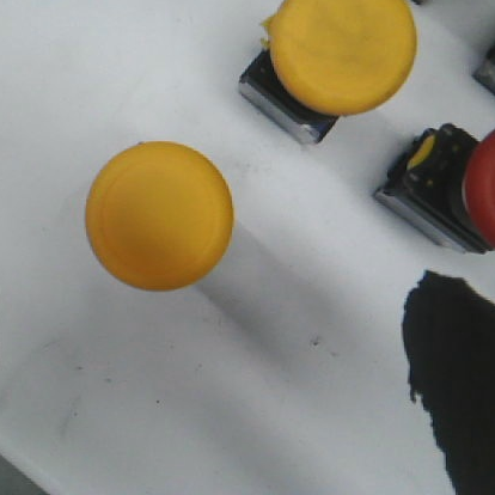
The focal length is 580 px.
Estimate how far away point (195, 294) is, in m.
0.222
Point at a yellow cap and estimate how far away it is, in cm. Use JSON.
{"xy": [159, 205], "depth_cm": 14.7}
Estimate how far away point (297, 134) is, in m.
0.216
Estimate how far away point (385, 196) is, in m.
0.211
